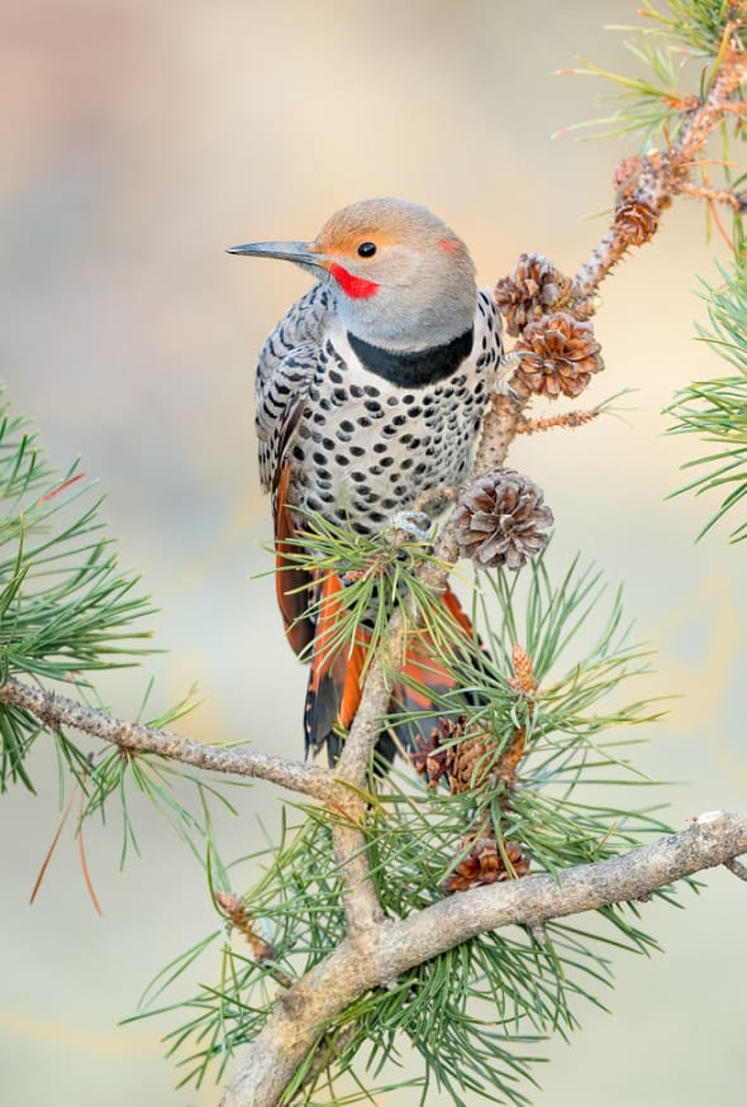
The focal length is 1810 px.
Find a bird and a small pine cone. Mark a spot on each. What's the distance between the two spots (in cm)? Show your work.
Bird: pixel (369, 421), depth ≈ 86.4 cm
Small pine cone: pixel (503, 520), depth ≈ 63.1 cm
Gap in the image plane ≈ 7.0 cm
Depth gap = 86.4 - 63.1 = 23.3 cm
Distance = √(gap in the image plane² + depth gap²) = √(7.0² + 23.3²) = 24.3 cm
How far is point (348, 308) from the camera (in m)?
0.85
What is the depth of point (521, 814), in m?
0.63
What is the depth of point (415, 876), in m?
0.65
